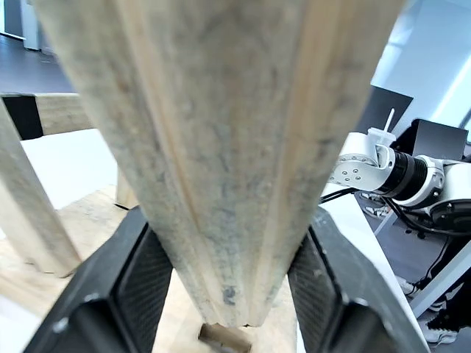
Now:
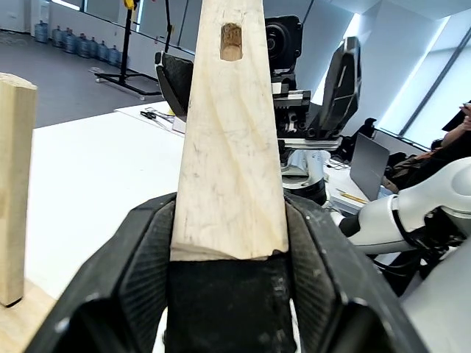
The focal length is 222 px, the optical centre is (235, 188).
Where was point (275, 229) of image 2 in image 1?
moved
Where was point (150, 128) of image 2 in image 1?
hidden
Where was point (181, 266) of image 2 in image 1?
moved
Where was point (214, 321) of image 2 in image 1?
moved
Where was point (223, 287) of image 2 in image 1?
moved
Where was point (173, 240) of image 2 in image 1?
moved
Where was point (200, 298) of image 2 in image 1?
moved
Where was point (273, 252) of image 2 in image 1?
moved
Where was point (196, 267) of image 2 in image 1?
moved
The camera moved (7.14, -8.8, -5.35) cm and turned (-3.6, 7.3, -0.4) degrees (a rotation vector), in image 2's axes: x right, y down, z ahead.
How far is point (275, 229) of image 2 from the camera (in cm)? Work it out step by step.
Same point in image 1: it moved, so can't triangulate
Depth by eye ≈ 7.5 cm
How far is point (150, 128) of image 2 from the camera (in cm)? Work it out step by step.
Same point in image 1: hidden, so can't triangulate
Depth by eye ≈ 84.0 cm
